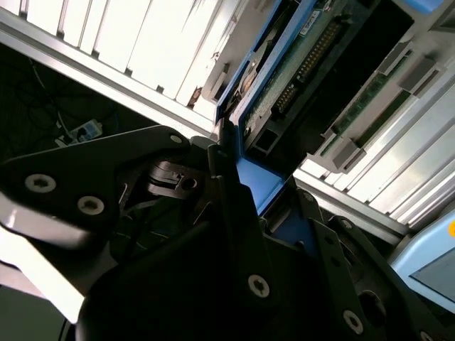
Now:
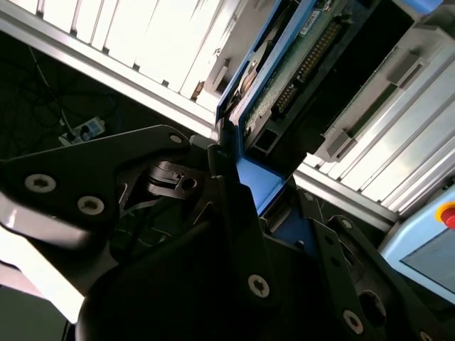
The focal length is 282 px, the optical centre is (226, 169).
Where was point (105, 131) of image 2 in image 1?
[102, 133]
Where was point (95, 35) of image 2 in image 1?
[83, 37]
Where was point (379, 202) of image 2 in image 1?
[388, 214]
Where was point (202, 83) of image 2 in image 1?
[200, 89]
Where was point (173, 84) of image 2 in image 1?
[168, 90]
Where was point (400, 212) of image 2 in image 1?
[410, 224]
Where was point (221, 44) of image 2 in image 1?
[220, 47]
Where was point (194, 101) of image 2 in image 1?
[191, 108]
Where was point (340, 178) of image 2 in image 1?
[346, 189]
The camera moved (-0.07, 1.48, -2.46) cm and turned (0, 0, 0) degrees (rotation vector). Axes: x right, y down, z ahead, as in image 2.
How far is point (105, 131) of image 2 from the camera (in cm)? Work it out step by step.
In image 1: (102, 133)
Lens distortion: small
With the camera's turn undone = (102, 133) rotated by (0, 0, 0) degrees = (102, 133)
Parallax in x = 102 − 105 = -3 px, too small to triangulate
Depth by eye ≈ 129.5 cm
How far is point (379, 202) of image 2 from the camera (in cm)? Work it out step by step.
In image 1: (388, 214)
Lens distortion: small
With the camera's turn undone = (388, 214) rotated by (0, 0, 0) degrees = (388, 214)
Parallax in y = 214 − 202 = 12 px
Pixels from centre = 214 − 169 = 45 px
Depth = (focal length × move down − pixels from centre × move ahead) ÷ parallax = (282 × 1.48 − 45 × (-2.46)) ÷ 12 = (417.36 − (-110.7)) ÷ 12 = 528.06 ÷ 12 = 44.0 cm
